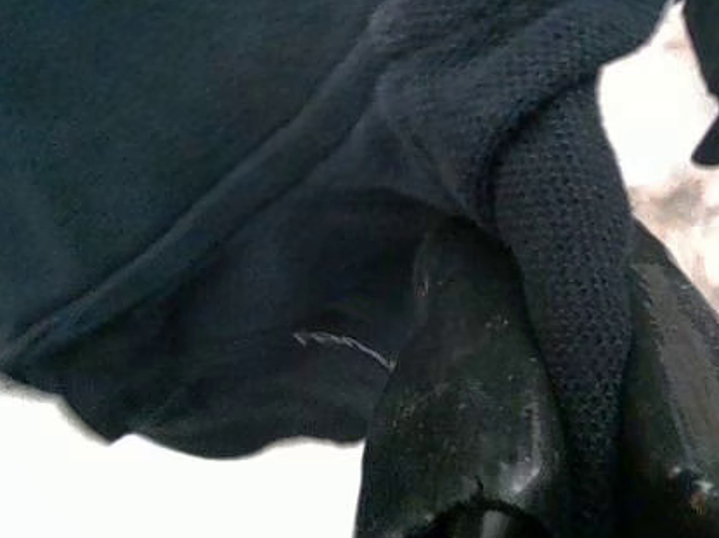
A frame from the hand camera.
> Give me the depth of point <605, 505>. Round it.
Its depth is about 2 inches.
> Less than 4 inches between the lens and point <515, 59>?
Yes.
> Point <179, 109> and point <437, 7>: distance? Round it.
Estimated: 2 inches.
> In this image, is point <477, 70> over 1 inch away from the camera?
Yes.
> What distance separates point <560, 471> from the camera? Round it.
The camera is 2 inches from point <560, 471>.
